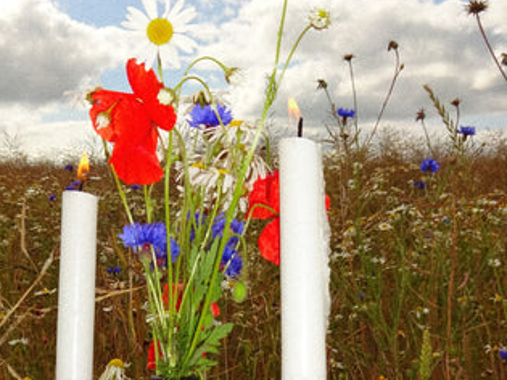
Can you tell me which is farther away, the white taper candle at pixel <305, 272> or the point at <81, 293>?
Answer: The point at <81, 293>
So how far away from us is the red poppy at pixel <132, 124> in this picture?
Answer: Roughly 61.5 cm
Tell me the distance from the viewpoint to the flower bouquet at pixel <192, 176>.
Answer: Roughly 66.5 cm
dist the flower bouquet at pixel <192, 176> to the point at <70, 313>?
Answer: Roughly 12.1 cm
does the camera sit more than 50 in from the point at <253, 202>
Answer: No
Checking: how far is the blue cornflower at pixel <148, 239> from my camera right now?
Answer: Roughly 65.0 cm
